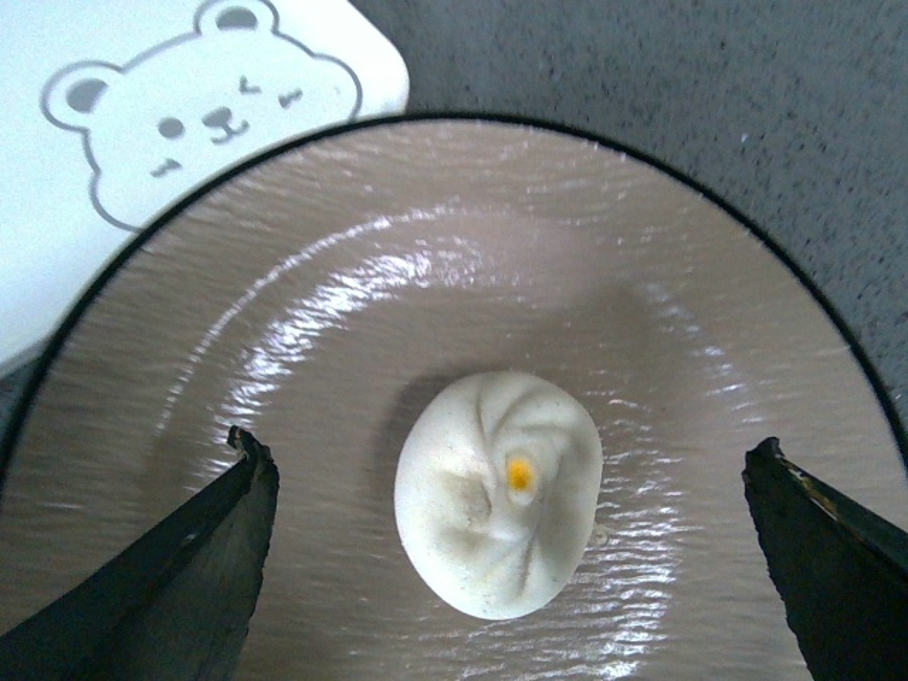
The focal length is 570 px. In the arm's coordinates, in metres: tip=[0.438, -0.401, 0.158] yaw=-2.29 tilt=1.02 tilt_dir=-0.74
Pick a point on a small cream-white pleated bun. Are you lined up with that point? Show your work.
Small cream-white pleated bun: pixel (500, 497)
Going straight down, the gripper lands at: (486, 502)
Offset right in the picture ≈ 0.003 m
Offset up in the picture ≈ 0.001 m
Picture right, in the arm's axes = (cos(yaw), sin(yaw)) = (cos(-2.29), sin(-2.29)) = (-0.659, -0.752)
Picture up, in the arm's axes = (-sin(yaw), cos(yaw)) = (0.752, -0.659)
Move = offset right × picture right + offset up × picture up = 0.003 × (-0.659, -0.752) + 0.001 × (0.752, -0.659) = (-0.001, -0.003) m
New position = tip + move = (0.438, -0.401) + (-0.001, -0.003) = (0.437, -0.404) m
Length of the move = √((-0.001)² + (-0.003)²) = 0.003 m
Lined up (within 0.02 m)? 0.003 < 0.02, so yes
